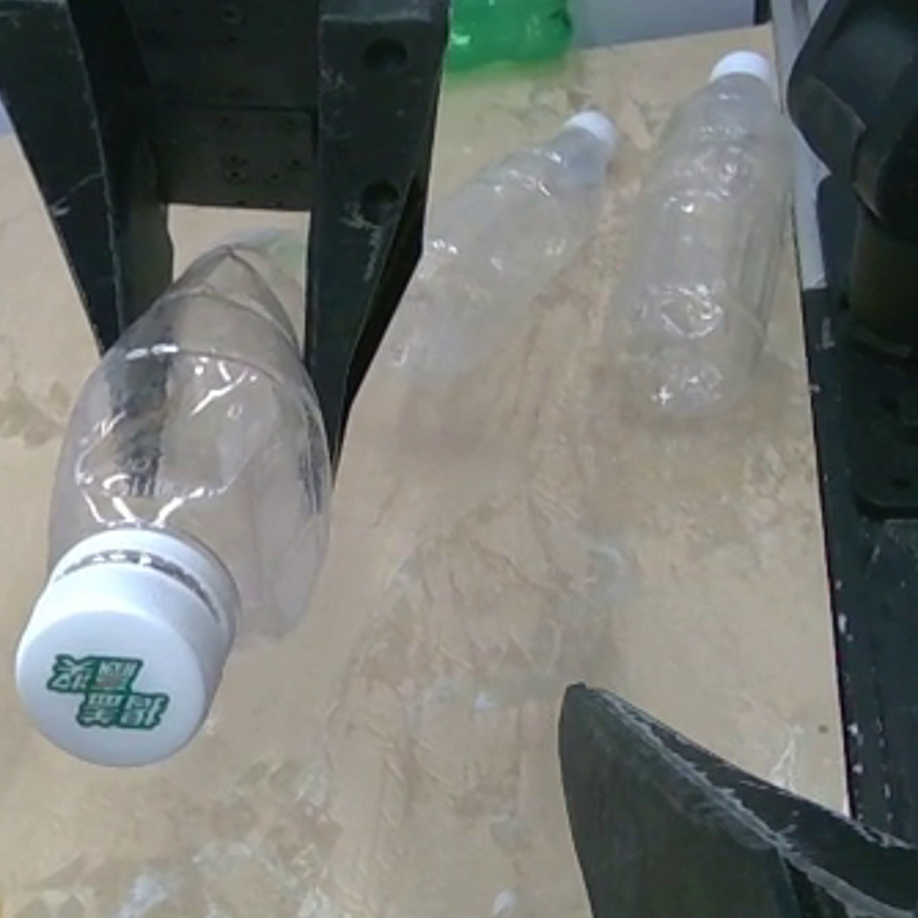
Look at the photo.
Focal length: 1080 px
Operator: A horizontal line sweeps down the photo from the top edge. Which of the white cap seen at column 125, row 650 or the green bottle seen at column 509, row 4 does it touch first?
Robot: the green bottle
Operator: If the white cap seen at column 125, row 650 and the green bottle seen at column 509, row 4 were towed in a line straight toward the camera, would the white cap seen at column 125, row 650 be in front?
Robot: yes
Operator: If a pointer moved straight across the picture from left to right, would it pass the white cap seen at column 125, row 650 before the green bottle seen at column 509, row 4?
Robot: yes
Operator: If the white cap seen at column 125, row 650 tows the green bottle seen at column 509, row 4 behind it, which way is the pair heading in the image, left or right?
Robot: left
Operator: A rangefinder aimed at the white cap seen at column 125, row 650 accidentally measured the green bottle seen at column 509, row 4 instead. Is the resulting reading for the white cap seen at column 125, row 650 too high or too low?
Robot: too high
